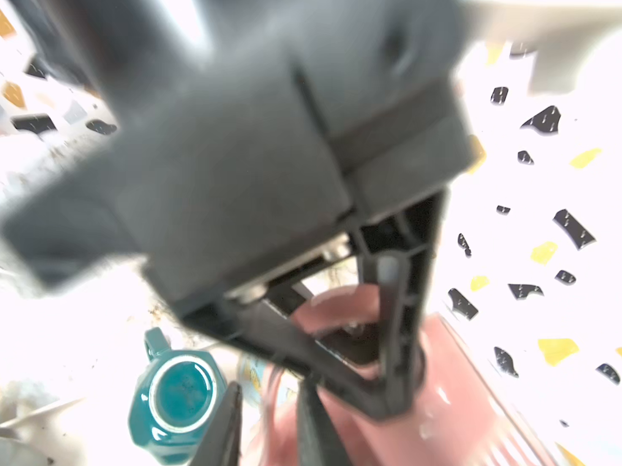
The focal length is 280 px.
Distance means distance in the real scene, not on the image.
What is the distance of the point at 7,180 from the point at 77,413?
311 mm

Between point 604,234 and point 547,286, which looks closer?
point 604,234

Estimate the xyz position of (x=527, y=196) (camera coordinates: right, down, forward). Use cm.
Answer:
(31.1, -5.0, 46.7)

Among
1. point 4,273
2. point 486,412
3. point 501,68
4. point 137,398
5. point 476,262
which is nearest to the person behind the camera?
point 486,412

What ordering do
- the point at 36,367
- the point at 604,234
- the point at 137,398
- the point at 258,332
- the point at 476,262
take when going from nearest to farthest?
the point at 258,332
the point at 137,398
the point at 36,367
the point at 604,234
the point at 476,262

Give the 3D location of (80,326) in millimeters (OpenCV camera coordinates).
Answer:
(-251, 96, 278)

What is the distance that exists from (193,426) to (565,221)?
1.685 ft

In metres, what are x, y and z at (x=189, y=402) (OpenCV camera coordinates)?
(-0.087, 0.113, 0.192)

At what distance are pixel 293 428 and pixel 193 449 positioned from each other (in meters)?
0.11

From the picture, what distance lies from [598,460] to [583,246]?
0.28 m

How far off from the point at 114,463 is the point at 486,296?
56.2 cm

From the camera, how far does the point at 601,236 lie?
420mm

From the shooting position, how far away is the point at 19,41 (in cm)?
35.7

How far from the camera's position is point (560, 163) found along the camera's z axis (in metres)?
0.43

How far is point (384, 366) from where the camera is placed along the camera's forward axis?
87mm

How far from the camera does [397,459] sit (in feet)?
0.30

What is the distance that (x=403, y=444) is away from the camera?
9.3 centimetres

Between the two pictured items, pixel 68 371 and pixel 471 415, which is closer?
pixel 471 415

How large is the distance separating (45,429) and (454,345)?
331 millimetres

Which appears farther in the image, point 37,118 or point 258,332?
point 37,118

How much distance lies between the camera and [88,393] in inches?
9.66

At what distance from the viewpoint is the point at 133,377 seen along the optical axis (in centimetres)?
27.0

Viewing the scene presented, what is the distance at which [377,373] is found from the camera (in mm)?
96
